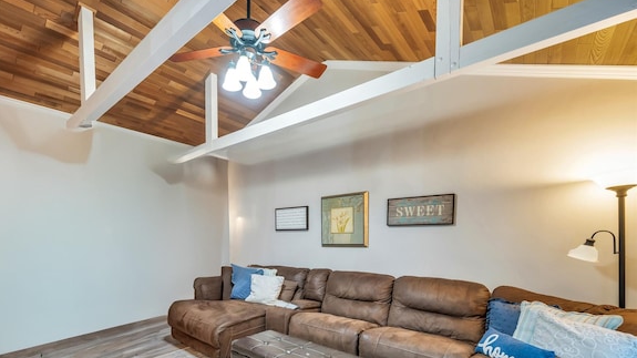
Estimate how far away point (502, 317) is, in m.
2.242
